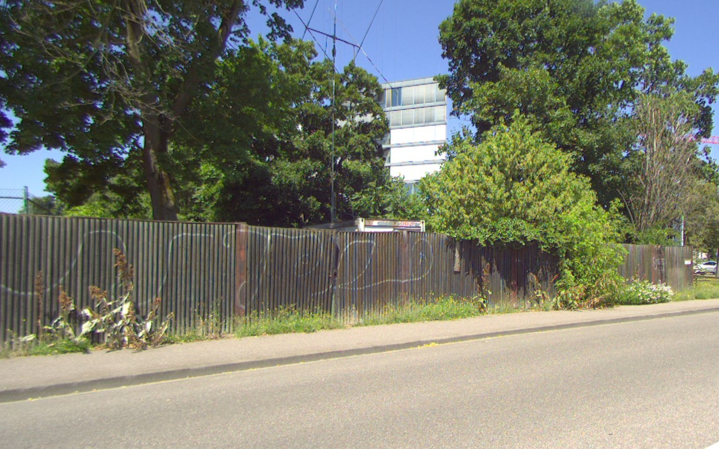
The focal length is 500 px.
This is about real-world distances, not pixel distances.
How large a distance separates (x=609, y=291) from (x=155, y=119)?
16.1m

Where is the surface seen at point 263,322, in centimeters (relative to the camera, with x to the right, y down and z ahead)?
(-182, 181, 963)

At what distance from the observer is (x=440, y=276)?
12.6 metres

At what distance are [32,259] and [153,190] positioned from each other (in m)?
10.1

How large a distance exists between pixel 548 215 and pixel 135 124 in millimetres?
15550

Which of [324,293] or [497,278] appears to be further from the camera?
[497,278]

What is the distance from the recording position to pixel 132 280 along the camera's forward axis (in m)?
8.82

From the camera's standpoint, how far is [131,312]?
864 cm

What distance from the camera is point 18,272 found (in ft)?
26.4

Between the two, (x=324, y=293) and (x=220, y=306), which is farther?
(x=324, y=293)

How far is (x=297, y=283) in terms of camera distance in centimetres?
1038

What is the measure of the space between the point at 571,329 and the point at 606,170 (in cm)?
1472

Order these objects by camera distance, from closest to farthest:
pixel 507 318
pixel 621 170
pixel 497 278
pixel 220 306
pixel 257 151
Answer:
1. pixel 220 306
2. pixel 507 318
3. pixel 497 278
4. pixel 621 170
5. pixel 257 151

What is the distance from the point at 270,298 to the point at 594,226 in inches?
420

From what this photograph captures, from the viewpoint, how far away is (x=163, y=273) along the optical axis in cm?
917

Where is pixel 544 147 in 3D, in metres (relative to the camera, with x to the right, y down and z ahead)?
(6.96, -2.78, 18.40)

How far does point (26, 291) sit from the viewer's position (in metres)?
8.04

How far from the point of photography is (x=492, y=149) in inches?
707

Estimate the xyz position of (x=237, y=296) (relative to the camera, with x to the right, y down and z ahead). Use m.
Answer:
(-2.34, 1.34, 9.76)

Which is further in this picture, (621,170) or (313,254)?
(621,170)

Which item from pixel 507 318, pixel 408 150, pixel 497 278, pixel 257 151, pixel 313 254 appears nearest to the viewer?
pixel 313 254

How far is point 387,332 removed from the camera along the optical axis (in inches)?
364

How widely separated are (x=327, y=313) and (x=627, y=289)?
430 inches
